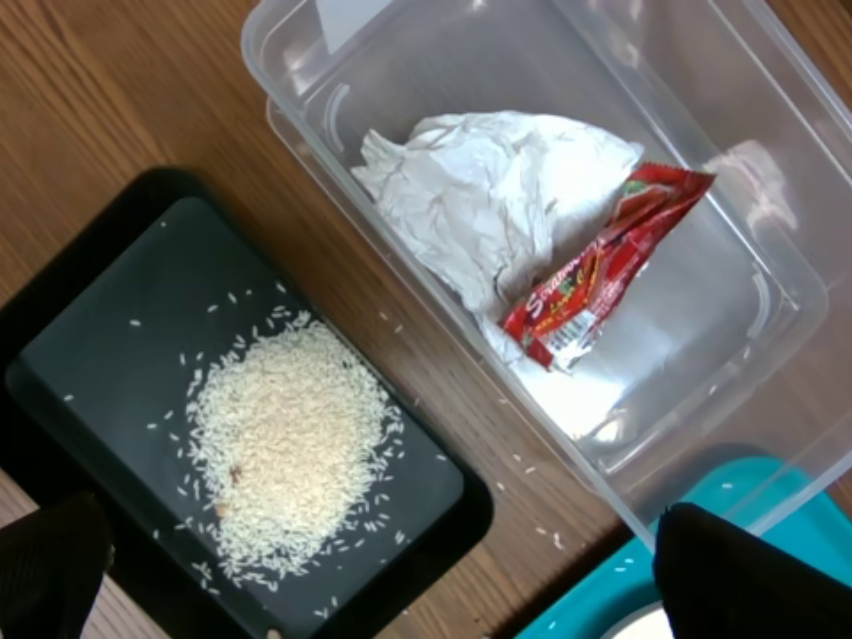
**How much should the end effector move right or left, up or down, and forward or back to get to the teal tray near column 817, row 535?
a. right: 27.4 cm, up: 20.8 cm, forward: 19.4 cm
b. left: 27.4 cm, up: 20.8 cm, forward: 19.4 cm
c. right: 27.4 cm, down: 20.8 cm, forward: 19.4 cm
d. left: 27.4 cm, down: 20.8 cm, forward: 19.4 cm**
c

